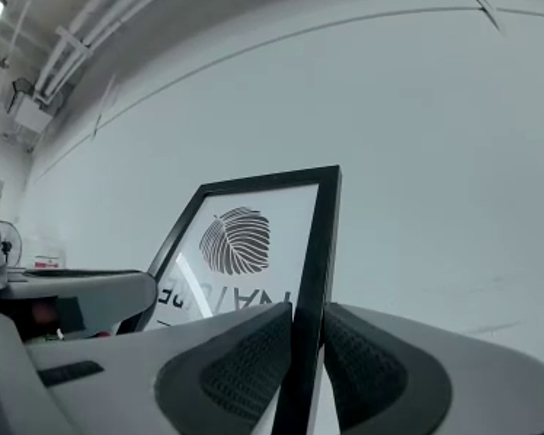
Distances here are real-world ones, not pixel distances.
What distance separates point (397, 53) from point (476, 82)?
27.2cm

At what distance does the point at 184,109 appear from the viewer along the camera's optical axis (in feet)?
3.062

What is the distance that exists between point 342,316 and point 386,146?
0.547 metres

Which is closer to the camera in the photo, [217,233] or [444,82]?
[217,233]

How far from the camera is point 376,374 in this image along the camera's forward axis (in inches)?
2.55

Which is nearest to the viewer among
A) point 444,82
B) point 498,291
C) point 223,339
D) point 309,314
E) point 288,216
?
point 223,339

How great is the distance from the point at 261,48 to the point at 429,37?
68.5cm

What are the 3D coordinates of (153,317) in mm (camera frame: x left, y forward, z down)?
(96, 164, 81)

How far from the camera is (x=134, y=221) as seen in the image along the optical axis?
931 millimetres

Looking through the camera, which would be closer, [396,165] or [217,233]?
[217,233]

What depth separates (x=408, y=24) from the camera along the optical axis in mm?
522

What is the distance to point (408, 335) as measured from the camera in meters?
0.068

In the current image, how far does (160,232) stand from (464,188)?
3.282ft

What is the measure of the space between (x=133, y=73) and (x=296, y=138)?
168.8 centimetres

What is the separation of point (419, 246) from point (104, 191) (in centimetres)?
151.8

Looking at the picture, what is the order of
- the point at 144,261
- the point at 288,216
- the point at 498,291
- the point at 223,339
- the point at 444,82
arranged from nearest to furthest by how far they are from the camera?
1. the point at 223,339
2. the point at 288,216
3. the point at 498,291
4. the point at 444,82
5. the point at 144,261

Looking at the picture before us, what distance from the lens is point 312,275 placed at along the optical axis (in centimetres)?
12.7

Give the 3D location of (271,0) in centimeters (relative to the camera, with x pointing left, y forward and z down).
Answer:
(5.1, 88.8, -118.9)

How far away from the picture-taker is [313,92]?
2.102 feet

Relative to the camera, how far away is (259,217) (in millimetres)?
162

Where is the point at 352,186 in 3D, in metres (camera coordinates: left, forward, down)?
(-0.207, 0.534, -0.078)

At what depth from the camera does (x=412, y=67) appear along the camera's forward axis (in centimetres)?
50.0

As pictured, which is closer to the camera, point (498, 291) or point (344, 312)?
point (344, 312)
